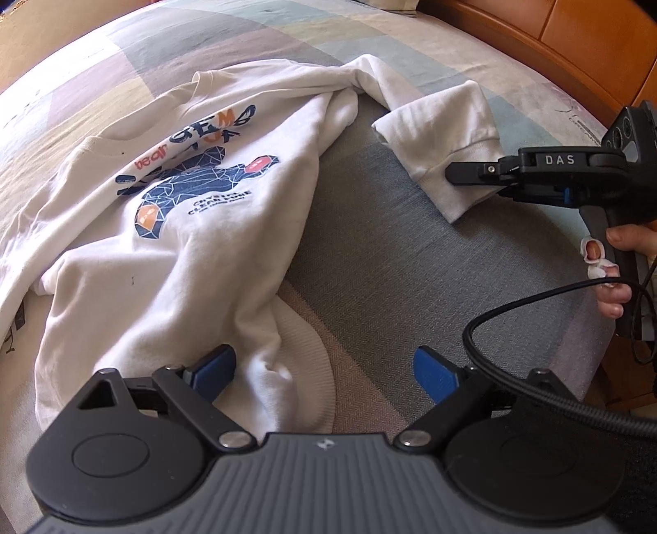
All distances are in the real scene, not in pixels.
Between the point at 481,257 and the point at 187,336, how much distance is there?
0.204 metres

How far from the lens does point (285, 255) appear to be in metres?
0.167

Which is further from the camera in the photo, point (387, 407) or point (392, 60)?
point (392, 60)

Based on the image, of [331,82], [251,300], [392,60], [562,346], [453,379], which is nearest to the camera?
[453,379]

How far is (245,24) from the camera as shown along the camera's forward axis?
0.413 metres

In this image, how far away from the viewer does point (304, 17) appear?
1.451 feet

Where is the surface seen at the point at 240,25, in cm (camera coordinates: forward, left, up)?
(40.8, 15.6, 46.8)

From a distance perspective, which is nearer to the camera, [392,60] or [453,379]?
[453,379]

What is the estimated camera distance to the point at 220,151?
23.8 centimetres

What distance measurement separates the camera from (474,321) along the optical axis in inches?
7.31

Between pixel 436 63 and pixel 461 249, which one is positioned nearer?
pixel 461 249

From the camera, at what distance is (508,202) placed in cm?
24.2

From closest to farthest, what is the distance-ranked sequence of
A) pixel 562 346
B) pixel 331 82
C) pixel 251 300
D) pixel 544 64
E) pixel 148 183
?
1. pixel 251 300
2. pixel 562 346
3. pixel 148 183
4. pixel 331 82
5. pixel 544 64

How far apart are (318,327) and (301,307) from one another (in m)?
0.016

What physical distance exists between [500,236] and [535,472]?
8.71 inches

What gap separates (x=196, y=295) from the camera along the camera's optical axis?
0.418 feet

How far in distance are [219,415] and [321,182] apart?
0.646 feet

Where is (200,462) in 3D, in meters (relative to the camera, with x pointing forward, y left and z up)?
(0.051, 0.026, -0.038)

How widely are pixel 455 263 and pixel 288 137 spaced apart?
5.83 inches

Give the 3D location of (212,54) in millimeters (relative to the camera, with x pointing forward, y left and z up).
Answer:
(342, 166, 330)

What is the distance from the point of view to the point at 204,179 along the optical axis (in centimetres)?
18.8

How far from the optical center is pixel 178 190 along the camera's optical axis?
0.581 ft

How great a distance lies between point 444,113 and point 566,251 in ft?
0.568
